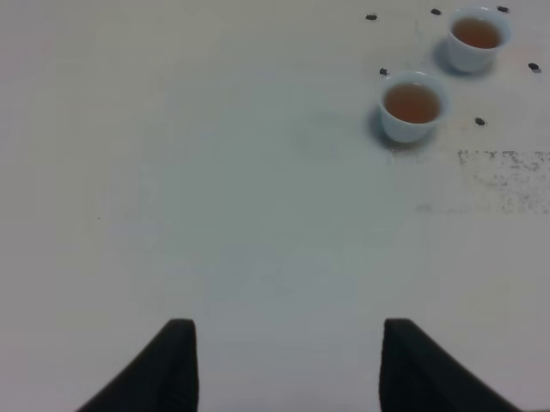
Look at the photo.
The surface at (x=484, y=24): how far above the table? 36 mm.
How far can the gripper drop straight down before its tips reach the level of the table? 177 mm.
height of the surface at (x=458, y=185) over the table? 0 mm.
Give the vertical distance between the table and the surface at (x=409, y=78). 38 mm.
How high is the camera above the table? 296 mm.
